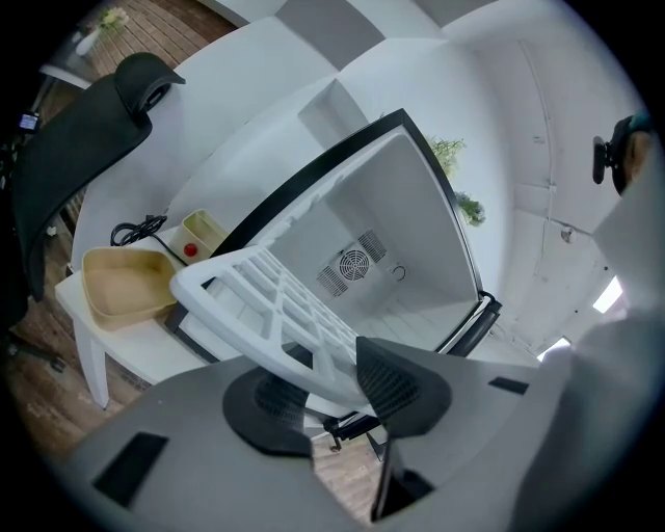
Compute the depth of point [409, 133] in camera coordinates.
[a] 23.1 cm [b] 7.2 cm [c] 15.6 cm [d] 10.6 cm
[c] 15.6 cm
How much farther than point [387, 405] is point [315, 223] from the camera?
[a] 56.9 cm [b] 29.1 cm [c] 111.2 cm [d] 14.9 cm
[b] 29.1 cm
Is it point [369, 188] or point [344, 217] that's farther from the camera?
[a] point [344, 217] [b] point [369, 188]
[a] point [344, 217]
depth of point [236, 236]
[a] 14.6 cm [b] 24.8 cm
[a] 14.6 cm
